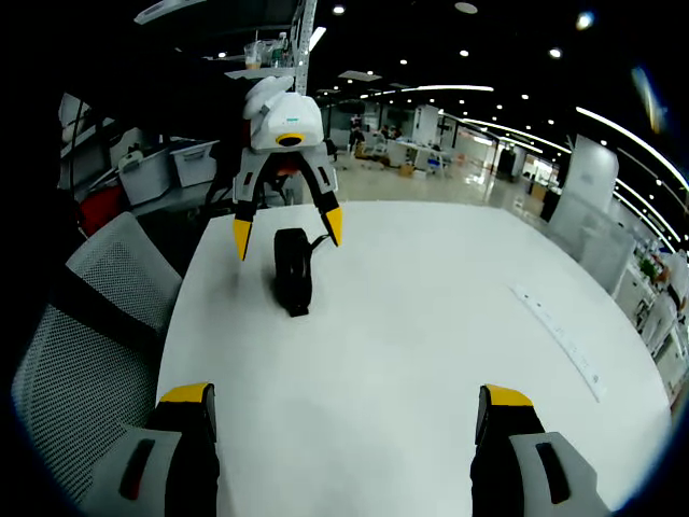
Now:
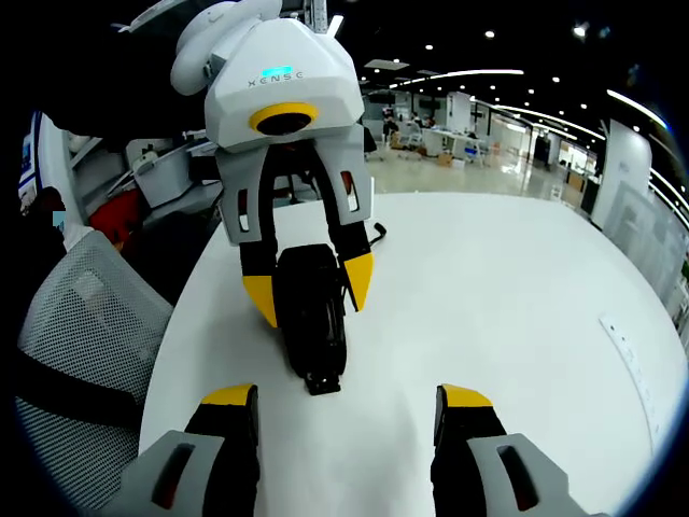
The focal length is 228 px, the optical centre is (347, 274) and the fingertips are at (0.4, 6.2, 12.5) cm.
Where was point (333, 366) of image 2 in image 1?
[303, 298]
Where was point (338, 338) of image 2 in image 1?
[308, 276]
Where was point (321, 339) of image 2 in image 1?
[298, 277]
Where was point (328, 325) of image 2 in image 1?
[303, 268]
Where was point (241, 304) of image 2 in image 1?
[237, 270]
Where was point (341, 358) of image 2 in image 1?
[309, 291]
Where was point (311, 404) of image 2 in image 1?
[288, 327]
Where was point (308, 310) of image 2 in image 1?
[293, 268]
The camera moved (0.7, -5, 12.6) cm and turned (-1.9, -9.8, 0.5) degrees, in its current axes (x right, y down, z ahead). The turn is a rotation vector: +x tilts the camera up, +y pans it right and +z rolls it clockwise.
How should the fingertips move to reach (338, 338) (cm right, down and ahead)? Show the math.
In image 1: (308, 276)
Lens distortion: small
Corrected for the turn = (308, 276) rotated by (1.9, 9.8, -0.5) degrees = (347, 269)
Disparity in y = 269 − 338 = -69 px
Pixels from centre = 269 − 274 = -5 px
Depth = (focal length × move down − pixels from centre × move ahead) / disparity = (228 × (-5) − (-5) × 12.6) / (-69) = (-1140 − (-63)) / (-69) = -1077 / (-69) = 15.6 cm
Right of the camera = (x − centre x) × depth / focal length = (338 − 347) × 15.6 / 228 = -0.6 cm
Down from the camera = (y − centre y) × depth / focal length = (338 − 274) × 15.6 / 228 = 4.4 cm
From the fingertips = (right, down, depth) − fingertips = (-0.6, 4.4, 15.6) − (0.4, 6.2, 12.5) = (-1.0, -1.8, 3.1) cm
Between the fingers? no
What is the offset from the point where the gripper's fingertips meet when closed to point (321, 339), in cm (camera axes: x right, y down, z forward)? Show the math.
In image 1: (298, 277)
Lens distortion: small
Corrected for the turn = (298, 277) rotated by (1.9, 9.8, -0.5) degrees = (338, 270)
Disparity in y = 270 − 339 = -69 px
Pixels from centre = 270 − 274 = -4 px
Depth = (focal length × move down − pixels from centre × move ahead) / disparity = (228 × (-5) − (-4) × 12.6) / (-69) = (-1140 − (-50.4)) / (-69) = -1089.6 / (-69) = 15.8 cm
Right of the camera = (x − centre x) × depth / focal length = (321 − 347) × 15.8 / 228 = -1.8 cm
Down from the camera = (y − centre y) × depth / focal length = (339 − 274) × 15.8 / 228 = 4.5 cm
From the fingertips = (right, down, depth) − fingertips = (-1.8, 4.5, 15.8) − (0.4, 6.2, 12.5) = (-2.2, -1.7, 3.3) cm
Between the fingers? no
